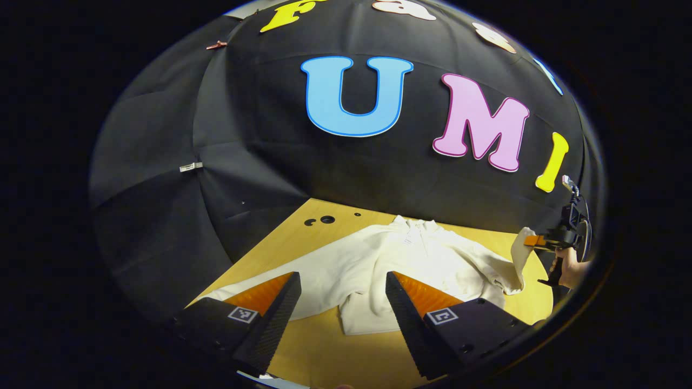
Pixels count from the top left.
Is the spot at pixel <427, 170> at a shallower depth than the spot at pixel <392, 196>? Yes.
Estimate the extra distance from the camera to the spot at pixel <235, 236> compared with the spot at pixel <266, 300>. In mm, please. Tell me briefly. It's 588 millimeters farther away.
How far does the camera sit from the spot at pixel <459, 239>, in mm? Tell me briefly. Somewhere near 519 millimeters.
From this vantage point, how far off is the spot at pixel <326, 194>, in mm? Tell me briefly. Roughly 707 millimeters from the viewpoint.
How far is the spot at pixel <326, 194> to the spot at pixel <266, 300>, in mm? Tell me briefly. 623 millimeters or so.
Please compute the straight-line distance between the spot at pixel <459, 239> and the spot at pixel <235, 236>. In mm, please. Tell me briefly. roughly 947 millimeters
